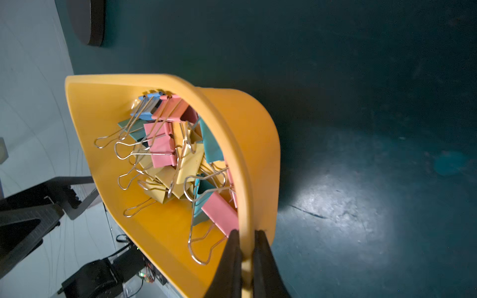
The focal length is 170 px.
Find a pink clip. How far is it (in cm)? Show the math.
Pixel: (217, 209)
Opposite edges: (213, 222), (230, 206)
Span in pixels = sqrt((230 - 213)^2 + (222 - 206)^2) = 23 px
True span ≈ 2.0 cm
Depth = focal length * true span / span in pixels = 170 * 2.0 / 23 = 14.8 cm
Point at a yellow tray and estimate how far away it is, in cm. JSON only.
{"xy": [100, 95], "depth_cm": 18.5}
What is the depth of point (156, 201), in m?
0.214
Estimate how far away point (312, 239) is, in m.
0.162
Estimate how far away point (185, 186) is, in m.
0.186
